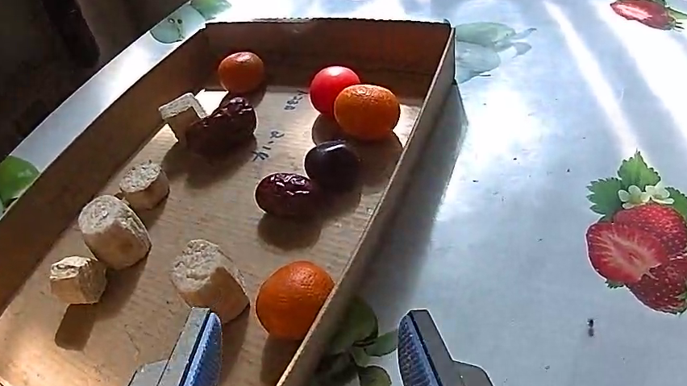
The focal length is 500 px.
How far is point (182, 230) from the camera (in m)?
0.26
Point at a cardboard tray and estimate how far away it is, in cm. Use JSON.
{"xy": [395, 184], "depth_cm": 20.9}
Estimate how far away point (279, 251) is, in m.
0.23
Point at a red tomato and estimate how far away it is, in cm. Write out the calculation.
Pixel: (335, 89)
Edge pixels: (314, 108), (345, 67)
Size in the image = √((345 - 314)² + (108 - 67)²) = 51 px
Actual size ≈ 3.1 cm
Depth = focal length × actual size / size in the image = 500 × 3.1 / 51 = 30.4 cm
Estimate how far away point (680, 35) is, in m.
0.28
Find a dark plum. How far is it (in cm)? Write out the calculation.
Pixel: (332, 164)
Edge pixels: (319, 143), (347, 189)
Size in the image = √((347 - 319)² + (189 - 143)²) = 54 px
Actual size ≈ 2.7 cm
Depth = focal length × actual size / size in the image = 500 × 2.7 / 54 = 25.0 cm
